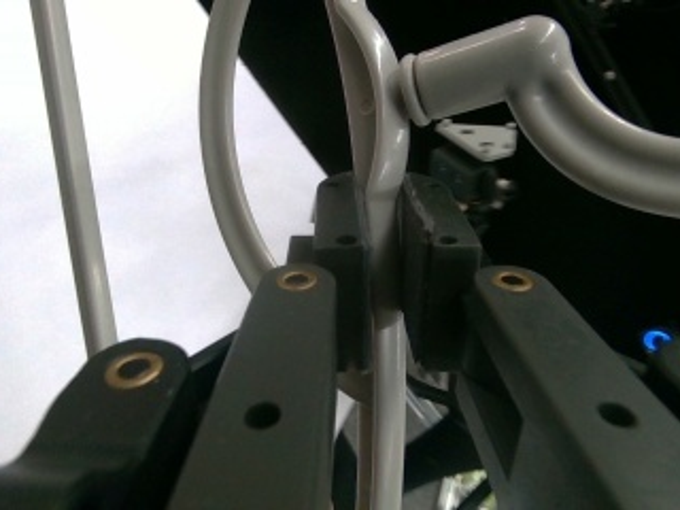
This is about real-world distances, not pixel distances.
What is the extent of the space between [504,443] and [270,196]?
18.88 inches

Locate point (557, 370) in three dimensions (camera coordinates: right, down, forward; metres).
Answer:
(0.028, 0.015, 0.057)

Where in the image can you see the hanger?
[583, 128]

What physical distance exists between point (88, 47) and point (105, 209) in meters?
0.17

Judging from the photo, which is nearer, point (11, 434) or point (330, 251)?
point (330, 251)

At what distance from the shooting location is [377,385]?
10.3 centimetres

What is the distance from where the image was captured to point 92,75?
0.42m

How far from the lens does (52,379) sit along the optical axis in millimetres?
283

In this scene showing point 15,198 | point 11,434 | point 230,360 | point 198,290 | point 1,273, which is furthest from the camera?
point 198,290

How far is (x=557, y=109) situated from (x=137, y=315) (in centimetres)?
32.4

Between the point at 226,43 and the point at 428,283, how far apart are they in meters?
0.09

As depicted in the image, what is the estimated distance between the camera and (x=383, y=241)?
106mm

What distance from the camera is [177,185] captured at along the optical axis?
0.43 m

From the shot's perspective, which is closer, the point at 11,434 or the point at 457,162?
the point at 11,434

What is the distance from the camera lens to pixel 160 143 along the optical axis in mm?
438

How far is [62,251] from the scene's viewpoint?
0.32 metres

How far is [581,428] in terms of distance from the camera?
4.9 centimetres

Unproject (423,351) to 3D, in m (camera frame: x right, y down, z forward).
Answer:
(0.016, 0.018, 0.088)
